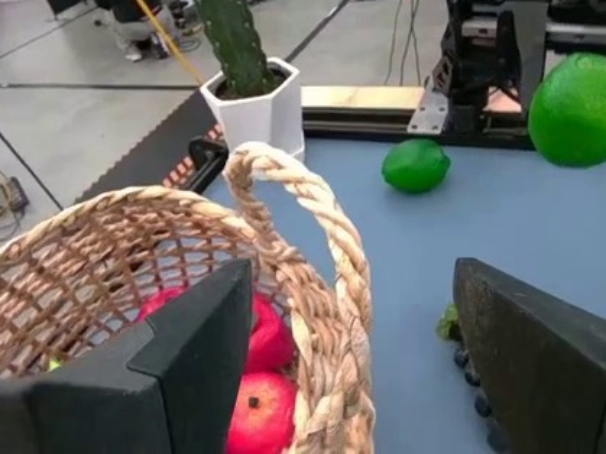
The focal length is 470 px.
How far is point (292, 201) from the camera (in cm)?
65.6
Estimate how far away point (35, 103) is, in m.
3.51
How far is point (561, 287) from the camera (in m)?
0.47
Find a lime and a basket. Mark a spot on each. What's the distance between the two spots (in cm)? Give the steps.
Lime: at (582, 101), depth ≈ 24.1 cm
Basket: at (28, 282), depth ≈ 34.3 cm
Difference across the image ≈ 36.7 cm
Depth difference = 34.3 − 24.1 = 10.2 cm
Straight-line distance = √(difference across the image² + depth difference²) = √(36.7² + 10.2²) = 38.1 cm
